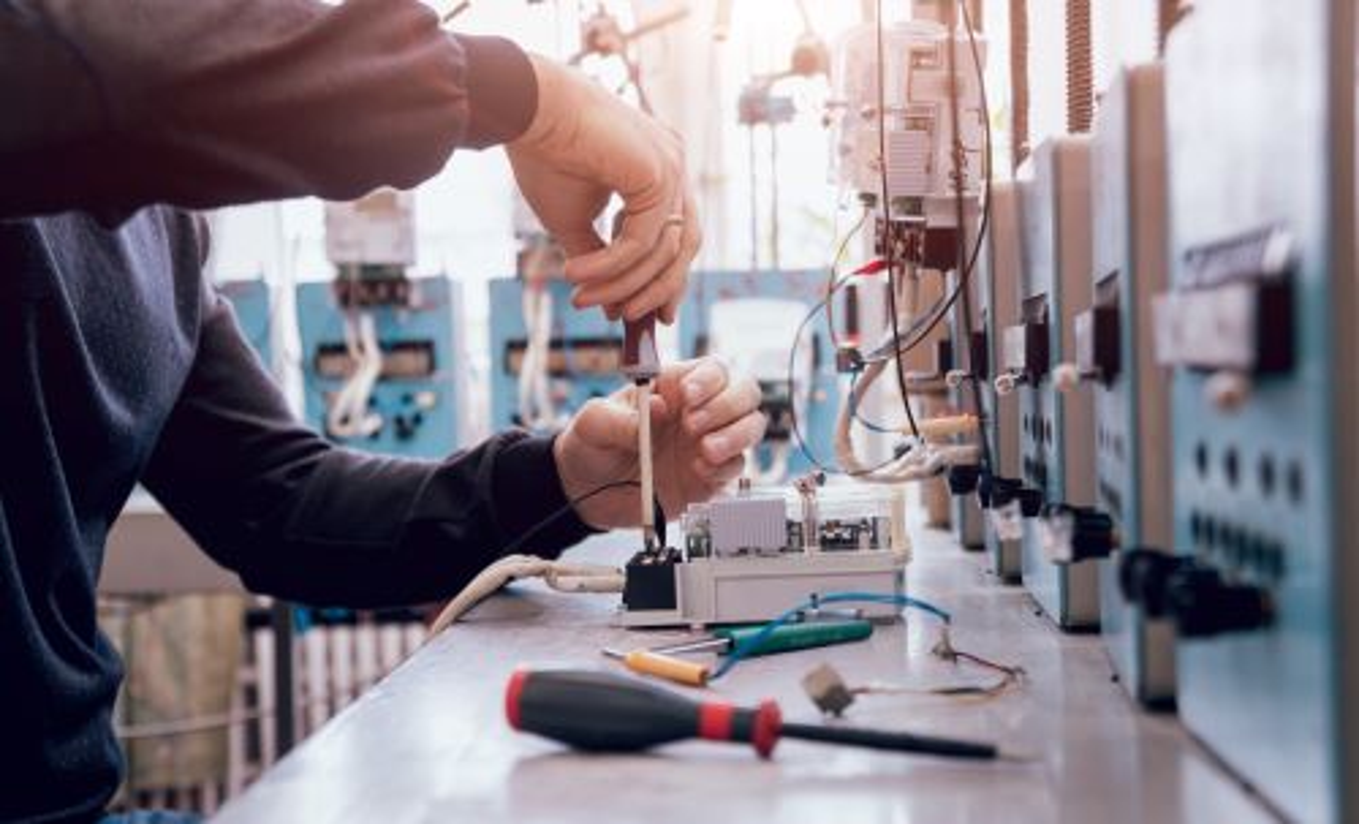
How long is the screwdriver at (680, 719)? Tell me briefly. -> Roughly 206 mm at its longest.
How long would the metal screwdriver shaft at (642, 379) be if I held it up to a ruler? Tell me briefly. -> Approximately 124 mm.
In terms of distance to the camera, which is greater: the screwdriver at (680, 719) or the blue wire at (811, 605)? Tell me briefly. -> The blue wire is further.
